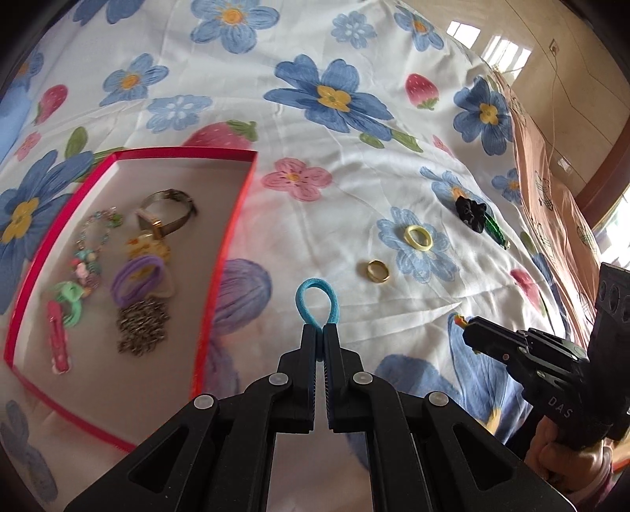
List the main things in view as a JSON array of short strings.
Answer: ["shallow box with a red rim", "beaded bracelet", "dark looped band with a buckle", "purple hair tie", "green hair tie", "pink hair clip", "metal chain", "blue loop", "gold-coloured ring", "yellow ring", "black and green item", "patterned fabric", "black gripper in the foreground", "black gripper at the right", "hand"]
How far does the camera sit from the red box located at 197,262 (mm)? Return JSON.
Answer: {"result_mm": 180}
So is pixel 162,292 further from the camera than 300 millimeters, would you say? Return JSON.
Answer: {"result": false}
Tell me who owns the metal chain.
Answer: The photo can't show who owns the chain, so I can't tell.
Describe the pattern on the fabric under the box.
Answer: It is white with blue and pink flowers, green leaves and strawberries.
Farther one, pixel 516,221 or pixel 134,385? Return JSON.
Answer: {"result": "pixel 516,221"}
